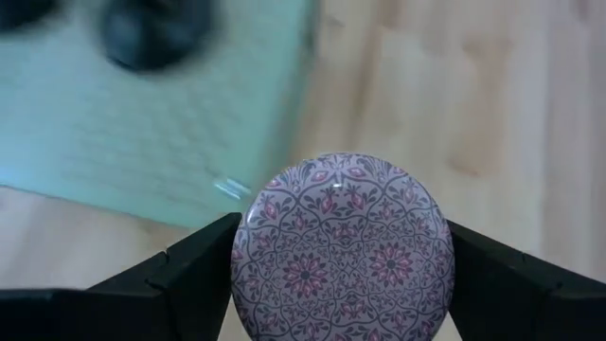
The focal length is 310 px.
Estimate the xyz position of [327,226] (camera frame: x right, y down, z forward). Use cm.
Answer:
(0.6, 1.4, 8.0)

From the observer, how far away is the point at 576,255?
28.8 cm

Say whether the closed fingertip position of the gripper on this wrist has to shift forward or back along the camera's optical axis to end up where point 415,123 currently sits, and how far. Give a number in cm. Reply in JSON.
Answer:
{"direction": "forward", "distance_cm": 21.8}

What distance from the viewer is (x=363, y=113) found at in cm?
32.9

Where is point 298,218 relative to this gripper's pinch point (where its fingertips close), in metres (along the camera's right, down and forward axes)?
(-0.012, -0.007, -0.029)

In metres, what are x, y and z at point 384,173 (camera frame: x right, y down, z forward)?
(0.021, 0.000, 0.082)

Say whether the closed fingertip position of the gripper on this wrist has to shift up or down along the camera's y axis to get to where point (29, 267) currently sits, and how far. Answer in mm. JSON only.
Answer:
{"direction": "down", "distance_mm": 70}

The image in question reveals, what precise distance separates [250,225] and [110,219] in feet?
0.946

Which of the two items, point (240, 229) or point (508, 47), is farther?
point (508, 47)

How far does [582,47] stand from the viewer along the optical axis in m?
0.365

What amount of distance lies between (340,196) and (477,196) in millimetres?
278

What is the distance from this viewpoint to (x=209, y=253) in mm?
78

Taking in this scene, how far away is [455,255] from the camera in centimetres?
8.5

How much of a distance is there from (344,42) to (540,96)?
23.0 centimetres

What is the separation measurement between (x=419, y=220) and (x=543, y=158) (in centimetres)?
32.4

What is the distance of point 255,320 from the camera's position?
80 millimetres

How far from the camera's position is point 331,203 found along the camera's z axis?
0.262 ft

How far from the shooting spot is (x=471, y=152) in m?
0.319

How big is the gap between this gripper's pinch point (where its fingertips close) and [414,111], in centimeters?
26.2

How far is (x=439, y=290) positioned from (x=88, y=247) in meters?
0.328

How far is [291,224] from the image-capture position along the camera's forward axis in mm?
80

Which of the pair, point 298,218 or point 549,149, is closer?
point 298,218

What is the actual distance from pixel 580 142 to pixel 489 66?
0.411ft

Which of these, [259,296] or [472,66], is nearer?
[259,296]

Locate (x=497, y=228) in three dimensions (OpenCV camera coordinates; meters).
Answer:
(0.186, 0.054, 0.294)
